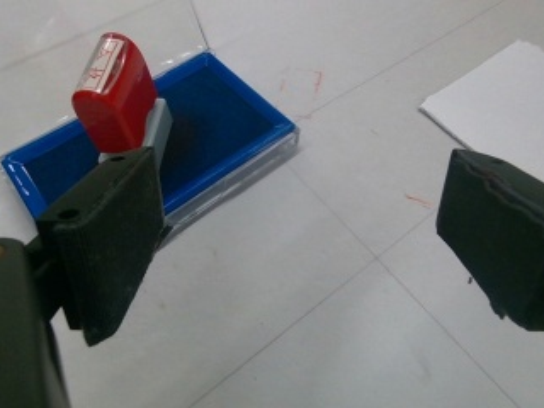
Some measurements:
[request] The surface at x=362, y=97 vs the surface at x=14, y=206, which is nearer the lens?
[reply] surface at x=14, y=206
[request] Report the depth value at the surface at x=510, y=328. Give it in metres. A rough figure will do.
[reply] 0.16
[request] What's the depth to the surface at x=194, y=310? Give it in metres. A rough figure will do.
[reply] 0.17
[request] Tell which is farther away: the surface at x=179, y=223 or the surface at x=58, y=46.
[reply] surface at x=58, y=46
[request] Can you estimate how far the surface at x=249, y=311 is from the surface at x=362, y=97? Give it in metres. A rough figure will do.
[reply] 0.15
